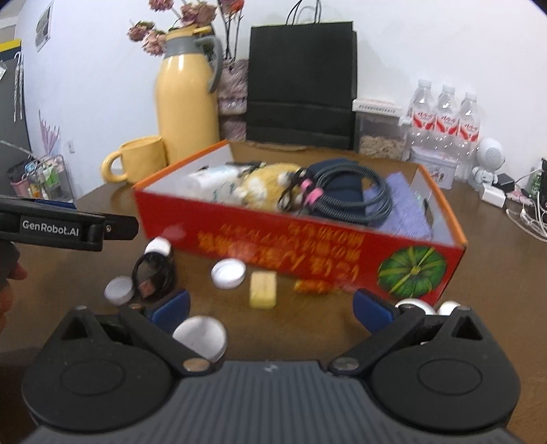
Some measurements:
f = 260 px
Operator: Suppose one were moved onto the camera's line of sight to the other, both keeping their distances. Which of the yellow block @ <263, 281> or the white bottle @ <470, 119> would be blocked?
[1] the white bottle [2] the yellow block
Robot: 1
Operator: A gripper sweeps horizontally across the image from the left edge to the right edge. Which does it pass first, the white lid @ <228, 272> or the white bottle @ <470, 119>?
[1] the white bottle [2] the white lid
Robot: 2
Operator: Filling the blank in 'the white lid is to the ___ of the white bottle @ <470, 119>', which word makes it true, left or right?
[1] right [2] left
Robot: 2
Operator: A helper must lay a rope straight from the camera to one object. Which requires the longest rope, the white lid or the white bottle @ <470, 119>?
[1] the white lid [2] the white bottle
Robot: 2
